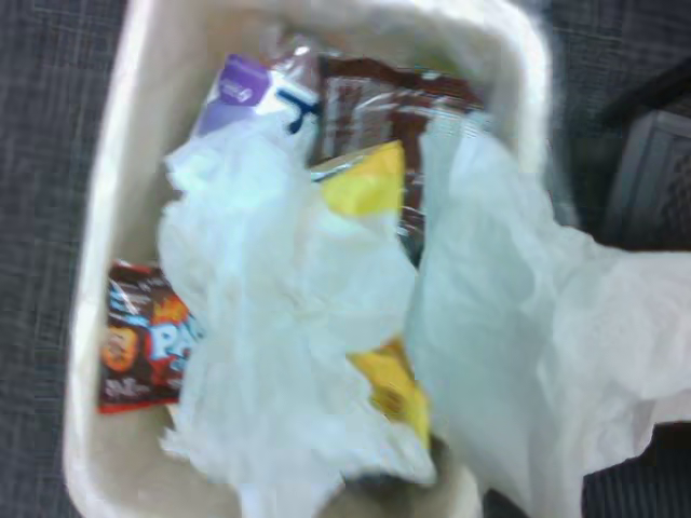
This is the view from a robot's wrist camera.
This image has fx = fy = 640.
- From the surface at (119, 78), how far is the trash bin at (103, 216) (inches)? No need to be exact. Write numbers in words.
- Three inches
- From the surface at (106, 382), how far is the surface at (163, 307) (inches)? No need to be exact. Write numbers in words.
- Two inches
- From the surface at (131, 353), how far is the surface at (105, 261) (inches)? No need to be exact. Write numbers in words.
- Two inches
- Find the distance between the surface at (105, 261) and the camera. (Unit: inches) No need to be exact. Write numbers in words.
- Thirteen inches
